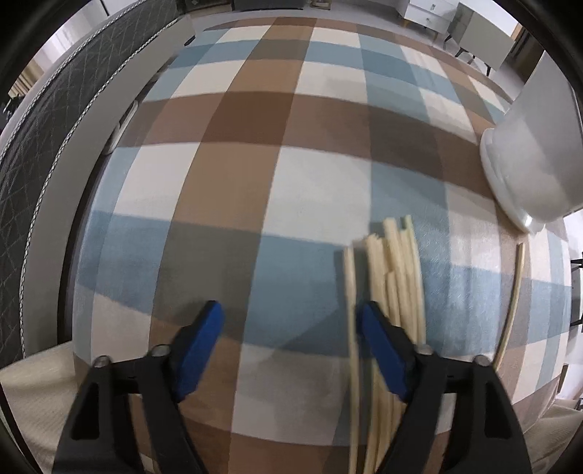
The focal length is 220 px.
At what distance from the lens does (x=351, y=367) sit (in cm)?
11.2

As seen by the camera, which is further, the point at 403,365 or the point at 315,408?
the point at 315,408

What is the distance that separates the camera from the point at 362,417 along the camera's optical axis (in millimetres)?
103

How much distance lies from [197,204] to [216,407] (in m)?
0.13

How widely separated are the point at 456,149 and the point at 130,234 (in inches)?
10.73

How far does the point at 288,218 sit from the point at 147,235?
0.10 m

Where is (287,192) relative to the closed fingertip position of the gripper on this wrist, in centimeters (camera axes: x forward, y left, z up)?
(0.4, 0.2, 6.9)

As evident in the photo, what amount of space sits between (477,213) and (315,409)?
0.18 meters

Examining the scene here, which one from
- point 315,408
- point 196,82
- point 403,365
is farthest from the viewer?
point 196,82

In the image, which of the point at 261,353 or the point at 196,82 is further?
the point at 196,82

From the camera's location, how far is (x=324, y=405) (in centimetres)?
10.7

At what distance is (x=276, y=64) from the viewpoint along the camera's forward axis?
0.17 meters

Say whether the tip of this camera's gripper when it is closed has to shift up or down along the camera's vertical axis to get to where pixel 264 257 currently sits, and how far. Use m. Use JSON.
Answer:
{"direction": "up", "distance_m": 0.030}

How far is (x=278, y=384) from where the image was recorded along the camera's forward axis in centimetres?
11.0

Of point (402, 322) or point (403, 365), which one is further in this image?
point (402, 322)

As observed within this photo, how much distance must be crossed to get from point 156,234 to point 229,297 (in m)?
0.07

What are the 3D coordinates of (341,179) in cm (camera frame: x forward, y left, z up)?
(13.7, -3.3, 4.5)

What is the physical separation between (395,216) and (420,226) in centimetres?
1.9

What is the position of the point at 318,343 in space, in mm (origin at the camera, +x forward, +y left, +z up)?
(115, -15, -52)

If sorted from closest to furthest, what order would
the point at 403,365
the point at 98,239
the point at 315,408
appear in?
the point at 403,365, the point at 315,408, the point at 98,239

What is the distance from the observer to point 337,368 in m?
0.11

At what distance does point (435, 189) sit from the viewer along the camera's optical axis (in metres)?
0.14

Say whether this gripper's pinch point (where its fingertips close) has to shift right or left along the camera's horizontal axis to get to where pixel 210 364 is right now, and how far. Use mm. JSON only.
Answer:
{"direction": "left", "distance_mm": 47}

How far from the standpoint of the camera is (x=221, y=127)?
149mm

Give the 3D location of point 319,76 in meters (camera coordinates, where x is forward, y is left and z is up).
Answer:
(0.163, -0.027, 0.161)

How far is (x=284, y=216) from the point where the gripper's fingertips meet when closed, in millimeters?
54

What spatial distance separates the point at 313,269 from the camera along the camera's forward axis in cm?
12.4
